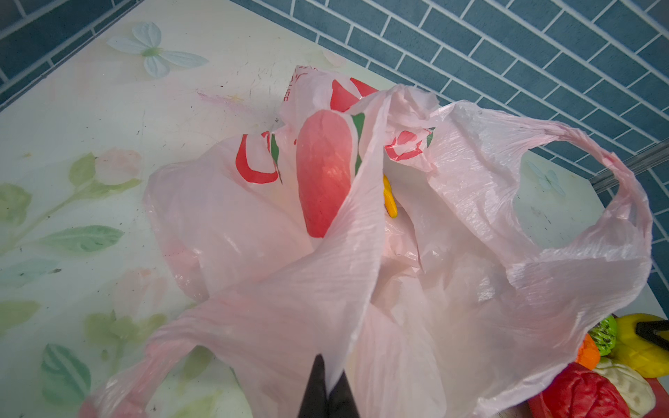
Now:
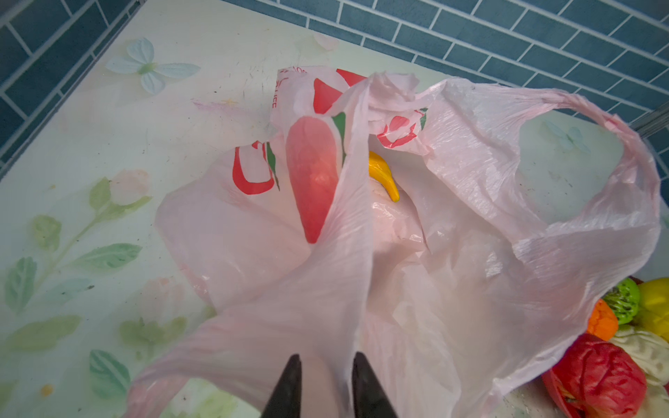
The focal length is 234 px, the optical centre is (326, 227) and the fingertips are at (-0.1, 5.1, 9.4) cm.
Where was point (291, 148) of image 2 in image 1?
[305, 138]
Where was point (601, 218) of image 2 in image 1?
[594, 247]
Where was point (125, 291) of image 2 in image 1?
[98, 279]
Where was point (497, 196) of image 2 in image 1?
[494, 219]
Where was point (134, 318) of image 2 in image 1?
[105, 311]
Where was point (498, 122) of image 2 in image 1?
[501, 148]
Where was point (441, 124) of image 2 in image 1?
[446, 144]
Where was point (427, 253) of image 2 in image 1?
[421, 271]
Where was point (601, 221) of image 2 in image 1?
[594, 251]
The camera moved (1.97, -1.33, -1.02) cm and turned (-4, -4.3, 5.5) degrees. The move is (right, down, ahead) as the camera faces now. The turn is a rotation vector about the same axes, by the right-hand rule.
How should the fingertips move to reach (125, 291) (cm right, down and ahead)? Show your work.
In image 1: (98, 279)
Lens distortion: small, but non-square pixels can throw off triangulation
Depth ~ 22.5 cm
Right of the camera ~ -19.3 cm
Down from the camera ~ 5.7 cm
Offset = (right, down, depth) - fingertips = (-19.3, 5.7, 22.5) - (-0.1, 5.1, 9.4) = (-19.2, 0.6, 13.1) cm
Between the fingers? no
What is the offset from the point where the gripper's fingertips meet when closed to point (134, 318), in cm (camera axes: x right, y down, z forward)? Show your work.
In image 1: (105, 311)
Lens distortion: small, but non-square pixels can throw off triangulation
Depth ~ 21.8 cm
Right of the camera ~ -17.9 cm
Down from the camera ~ 7.9 cm
Offset = (right, down, depth) - fingertips = (-17.9, 7.9, 21.8) - (-0.1, 5.1, 9.4) = (-17.8, 2.8, 12.4) cm
Between the fingers? no
